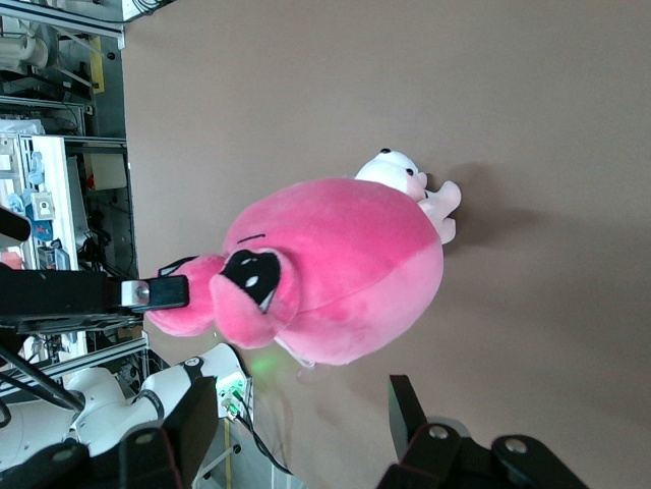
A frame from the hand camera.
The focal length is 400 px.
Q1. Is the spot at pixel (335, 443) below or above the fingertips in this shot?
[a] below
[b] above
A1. a

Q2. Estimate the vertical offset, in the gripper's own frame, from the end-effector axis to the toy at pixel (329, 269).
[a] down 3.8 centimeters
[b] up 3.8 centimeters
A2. b

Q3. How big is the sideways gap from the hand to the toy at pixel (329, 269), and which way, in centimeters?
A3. right 1.2 centimeters

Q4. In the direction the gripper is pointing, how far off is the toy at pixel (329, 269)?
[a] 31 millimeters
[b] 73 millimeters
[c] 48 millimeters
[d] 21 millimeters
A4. b

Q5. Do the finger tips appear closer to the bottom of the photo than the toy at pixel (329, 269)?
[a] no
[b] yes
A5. b

